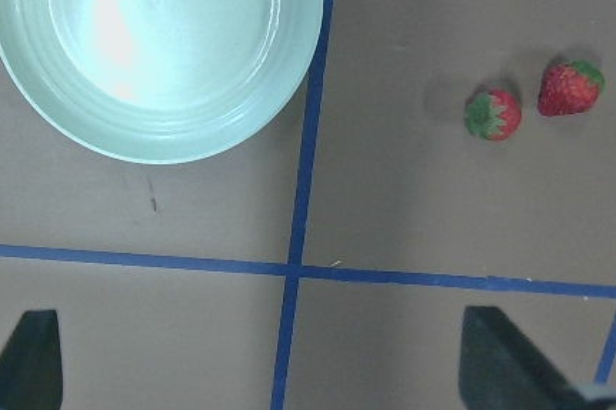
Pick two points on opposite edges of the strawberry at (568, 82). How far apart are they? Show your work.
True size ≈ 3.0 cm
Edges: (566, 63), (573, 113)
Size in pixels = √((573 − 566)² + (113 − 63)²) = 50 px
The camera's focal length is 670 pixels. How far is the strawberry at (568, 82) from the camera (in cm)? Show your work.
Depth = focal length × true size / size in pixels = 670 × 3.0 / 50 = 40.2 cm
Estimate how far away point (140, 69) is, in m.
0.420
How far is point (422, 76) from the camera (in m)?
0.424
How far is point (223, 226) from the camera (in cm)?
46.5
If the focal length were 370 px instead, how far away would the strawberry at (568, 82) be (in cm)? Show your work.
Depth = focal length × true size / size in pixels = 370 × 3.0 / 50 = 22.2 cm
